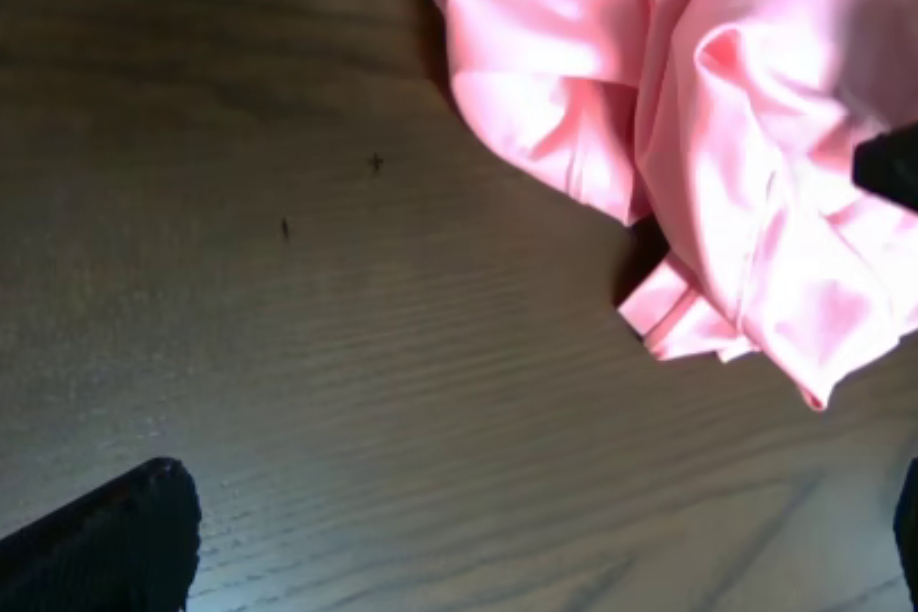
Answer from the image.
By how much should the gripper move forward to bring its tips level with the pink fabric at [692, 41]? About 17.6 cm.
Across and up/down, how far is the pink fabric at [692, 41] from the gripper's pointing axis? Right by 5.3 cm, up by 2.2 cm.
